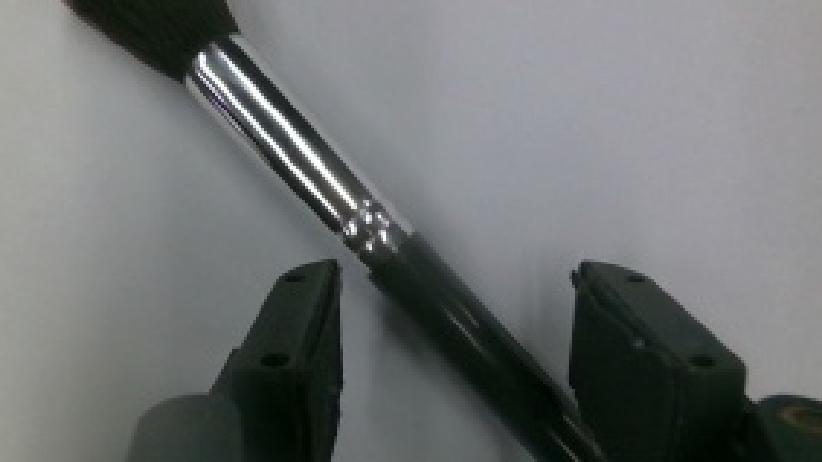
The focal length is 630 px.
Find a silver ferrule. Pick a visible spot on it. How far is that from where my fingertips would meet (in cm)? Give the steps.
Where the fingertips would meet: at (452, 319), depth ≈ 11.2 cm
Silver ferrule: at (230, 82), depth ≈ 10.8 cm
Forward = object depth - fingertip depth = 10.8 - 11.2 = -0.4 cm
Right of the fingertips ≈ -3.8 cm
Down from the fingertips ≈ -4.1 cm
Straight-line distance = √(forward² + right² + down²) = √((-0.4)² + (-3.8)² + (-4.1)²) = 5.6 cm
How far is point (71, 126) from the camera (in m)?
0.120
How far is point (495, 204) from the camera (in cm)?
11.8
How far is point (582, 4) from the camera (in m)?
0.116
